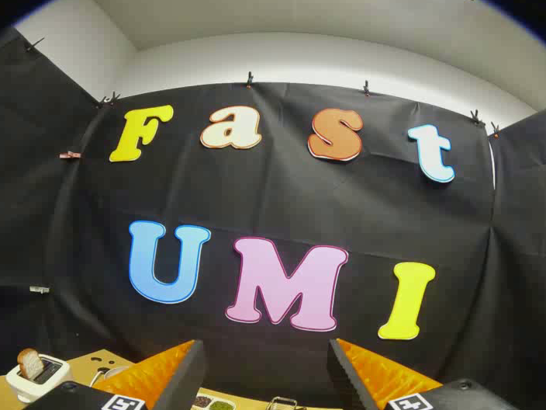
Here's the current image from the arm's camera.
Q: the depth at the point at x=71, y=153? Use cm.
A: Approximately 95.6 cm.
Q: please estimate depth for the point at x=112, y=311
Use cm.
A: Approximately 74.8 cm.
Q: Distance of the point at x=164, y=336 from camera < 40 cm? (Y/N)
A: N.
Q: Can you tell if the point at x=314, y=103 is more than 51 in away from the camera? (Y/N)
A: N.
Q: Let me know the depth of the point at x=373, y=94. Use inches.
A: Approximately 34.1 in.
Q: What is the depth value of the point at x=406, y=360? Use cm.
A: Approximately 57.3 cm.
